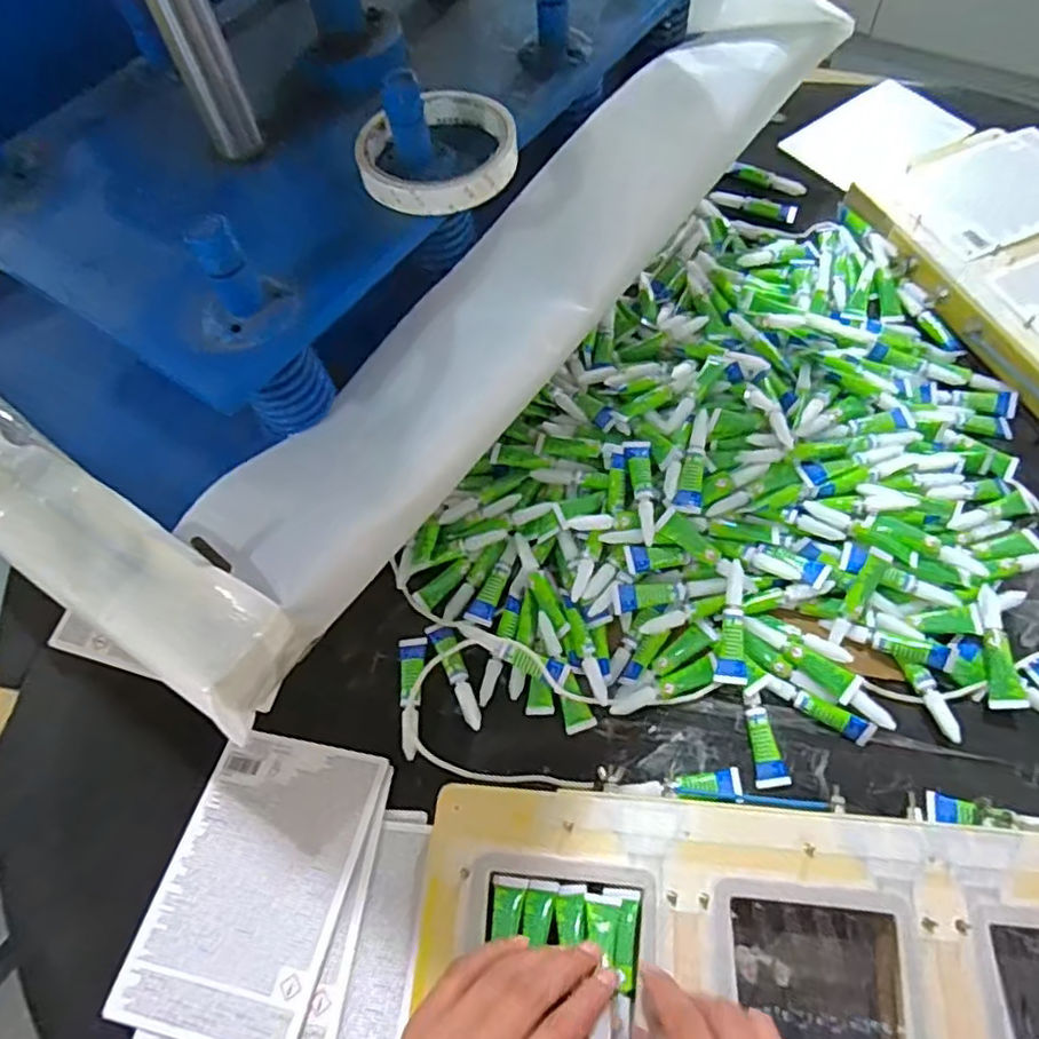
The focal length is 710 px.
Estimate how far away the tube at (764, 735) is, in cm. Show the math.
Edges: (757, 694), (772, 790)
Actual span ≈ 6.3 cm
Span in the image = √((772 - 757)² + (790 - 694)²) = 97 px
Depth = focal length × actual span / span in the image = 710 × 6.3 / 97 = 46.1 cm
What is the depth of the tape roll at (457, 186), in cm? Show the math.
Edges: (353, 153), (518, 153)
Actual span ≈ 9.3 cm
Span in the image = 518 - 353 = 165 px
Depth = focal length × actual span / span in the image = 710 × 9.3 / 165 = 40.0 cm
